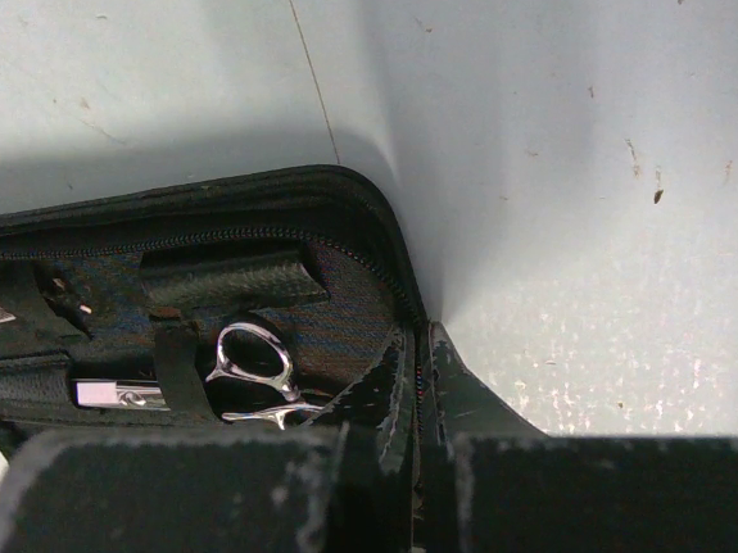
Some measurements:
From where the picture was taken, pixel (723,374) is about 0.127 meters away.
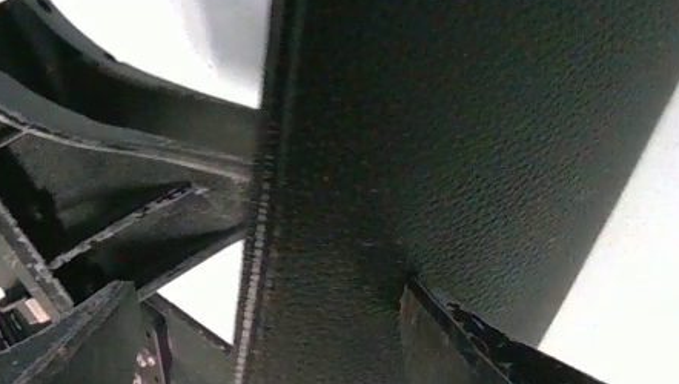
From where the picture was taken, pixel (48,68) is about 0.235 meters away.
